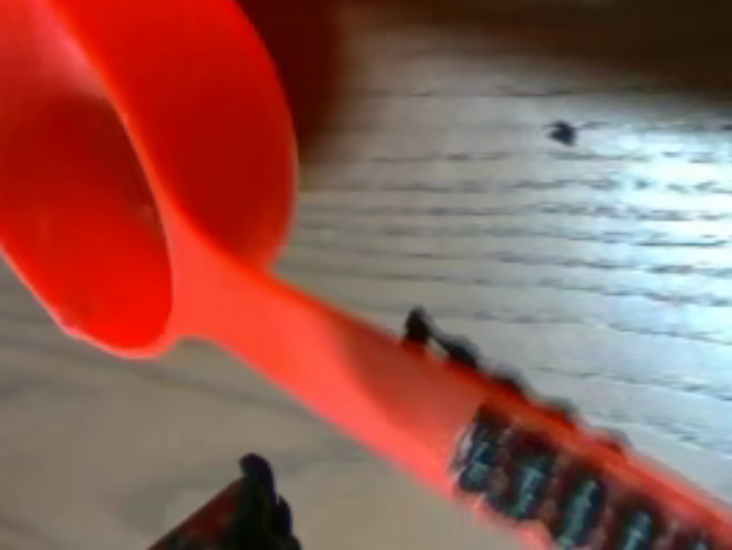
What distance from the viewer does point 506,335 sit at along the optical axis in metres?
0.158

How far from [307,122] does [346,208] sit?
1.7 cm

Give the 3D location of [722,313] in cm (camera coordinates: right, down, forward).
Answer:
(5.5, 0.6, 13.2)

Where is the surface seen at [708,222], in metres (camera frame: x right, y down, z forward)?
(0.050, -0.007, 0.124)

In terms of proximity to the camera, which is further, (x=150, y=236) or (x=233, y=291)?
(x=150, y=236)

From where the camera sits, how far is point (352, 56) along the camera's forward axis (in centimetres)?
13.9

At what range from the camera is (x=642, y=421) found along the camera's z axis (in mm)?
153

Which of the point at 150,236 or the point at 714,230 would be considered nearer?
the point at 714,230

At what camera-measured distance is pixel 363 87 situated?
142mm

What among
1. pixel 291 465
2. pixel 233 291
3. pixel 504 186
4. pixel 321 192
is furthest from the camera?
pixel 291 465

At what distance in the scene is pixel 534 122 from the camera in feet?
0.425

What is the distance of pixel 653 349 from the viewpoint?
0.143 m

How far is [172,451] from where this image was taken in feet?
0.777

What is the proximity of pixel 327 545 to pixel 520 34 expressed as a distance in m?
0.148

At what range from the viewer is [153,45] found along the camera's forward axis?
112mm

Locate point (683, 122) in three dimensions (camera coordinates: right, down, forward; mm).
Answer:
(44, -21, 117)

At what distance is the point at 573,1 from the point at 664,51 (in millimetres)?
14

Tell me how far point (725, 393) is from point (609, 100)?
0.054m

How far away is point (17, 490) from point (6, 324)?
7.5cm

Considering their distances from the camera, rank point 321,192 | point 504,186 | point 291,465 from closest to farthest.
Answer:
1. point 504,186
2. point 321,192
3. point 291,465

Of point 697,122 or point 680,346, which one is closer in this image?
point 697,122

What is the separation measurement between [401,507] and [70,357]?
0.089 m

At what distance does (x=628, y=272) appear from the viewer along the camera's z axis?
5.37 inches
